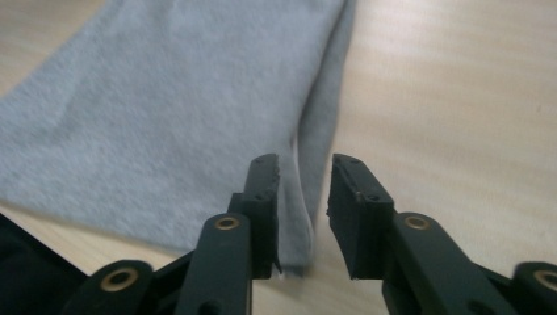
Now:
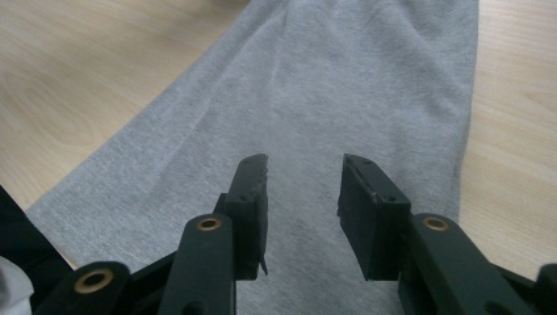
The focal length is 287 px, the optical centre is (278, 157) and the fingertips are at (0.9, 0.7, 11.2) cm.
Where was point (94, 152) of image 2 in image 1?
[2, 97]
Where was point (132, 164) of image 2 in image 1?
[40, 103]
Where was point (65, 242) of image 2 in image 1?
out of view
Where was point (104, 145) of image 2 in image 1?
[11, 90]
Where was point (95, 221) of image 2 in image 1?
[6, 158]
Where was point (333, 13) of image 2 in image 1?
out of view
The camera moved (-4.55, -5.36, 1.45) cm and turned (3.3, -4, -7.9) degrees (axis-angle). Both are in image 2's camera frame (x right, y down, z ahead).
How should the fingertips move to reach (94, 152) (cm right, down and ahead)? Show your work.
Same point in image 1: (2, 97)
Lens distortion: small
Corrected for the turn = (2, 97) rotated by (-3.3, 4, 7.9) degrees = (50, 84)
Shift in y = 84 − 152 = -68 px
Pixels from centre = 84 − 157 = -73 px
Depth = (focal length × move down − pixels from centre × move ahead) / shift = (287 × (-5.36) − (-73) × 1.45) / (-68) = (-1538.32 − (-105.85)) / (-68) = -1432.47 / (-68) = 21.1 cm
Right of the camera ≈ -13.7 cm
Down from the camera ≈ -0.3 cm
Offset = (right, down, depth) − fingertips = (-13.7, -0.3, 21.1) − (0.9, 0.7, 11.2) = (-14.6, -1.0, 9.9) cm
Between the fingers? no
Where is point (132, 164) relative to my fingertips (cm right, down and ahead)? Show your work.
Same point in image 1: (40, 103)
Lens distortion: small
Corrected for the turn = (40, 103) rotated by (-3.3, 4, 7.9) degrees = (82, 93)
Shift in y = 93 − 164 = -71 px
Pixels from centre = 93 − 157 = -64 px
Depth = (focal length × move down − pixels from centre × move ahead) / shift = (287 × (-5.36) − (-64) × 1.45) / (-71) = (-1538.32 − (-92.8)) / (-71) = -1445.52 / (-71) = 20.4 cm
Right of the camera = (x − centre x) × depth / focal length = (132 − 278) × 20.4 / 287 = -10.4 cm
Down from the camera = (y − centre y) × depth / focal length = (164 − 157) × 20.4 / 287 = 0.5 cm
Offset = (right, down, depth) − fingertips = (-10.4, 0.5, 20.4) − (0.9, 0.7, 11.2) = (-11.3, -0.2, 9.2) cm
Between the fingers? no
